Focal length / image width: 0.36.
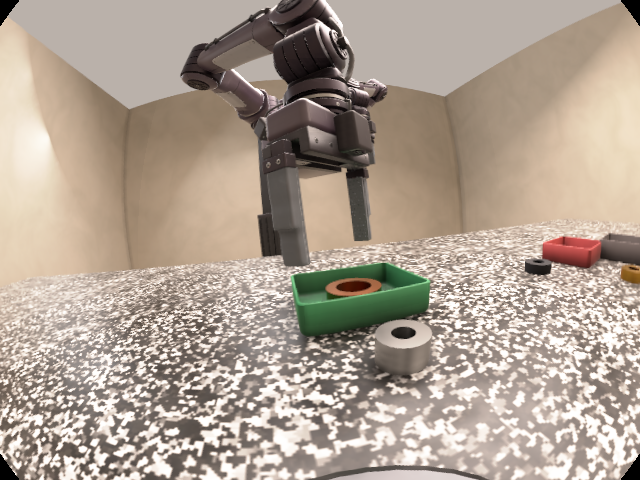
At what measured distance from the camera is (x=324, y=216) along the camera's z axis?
2547 mm

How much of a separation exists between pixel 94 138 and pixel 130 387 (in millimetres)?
2828

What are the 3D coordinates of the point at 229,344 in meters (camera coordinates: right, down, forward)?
(-0.073, 0.084, 0.164)

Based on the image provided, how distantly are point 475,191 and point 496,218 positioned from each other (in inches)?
19.56

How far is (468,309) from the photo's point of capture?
0.583 feet

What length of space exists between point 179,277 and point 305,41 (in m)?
0.45

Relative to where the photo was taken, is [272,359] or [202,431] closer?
[202,431]

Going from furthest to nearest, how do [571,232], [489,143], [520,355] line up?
[489,143] → [571,232] → [520,355]

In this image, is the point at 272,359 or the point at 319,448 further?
the point at 272,359

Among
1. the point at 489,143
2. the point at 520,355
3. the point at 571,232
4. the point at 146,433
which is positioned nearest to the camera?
the point at 146,433

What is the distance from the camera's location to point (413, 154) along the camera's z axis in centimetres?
267.3

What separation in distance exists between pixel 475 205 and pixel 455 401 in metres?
3.28

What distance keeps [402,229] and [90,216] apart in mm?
3513

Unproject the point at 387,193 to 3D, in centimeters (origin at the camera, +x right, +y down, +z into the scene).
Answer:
(80.6, -55.6, 265.4)

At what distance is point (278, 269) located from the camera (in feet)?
1.42

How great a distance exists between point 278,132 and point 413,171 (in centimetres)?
290.5

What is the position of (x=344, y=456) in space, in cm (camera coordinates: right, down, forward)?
(1.0, 8.8, 6.5)

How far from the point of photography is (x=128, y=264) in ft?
6.97

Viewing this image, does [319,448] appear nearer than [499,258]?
Yes

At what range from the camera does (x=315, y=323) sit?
0.559 ft

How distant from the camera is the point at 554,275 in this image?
7.60 inches

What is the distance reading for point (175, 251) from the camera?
89.85 inches

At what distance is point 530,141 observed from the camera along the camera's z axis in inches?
61.22
